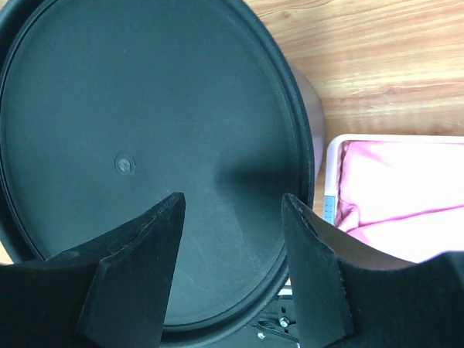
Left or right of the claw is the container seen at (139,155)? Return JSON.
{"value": "left"}
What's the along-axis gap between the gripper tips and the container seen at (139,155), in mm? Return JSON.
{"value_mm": 44}
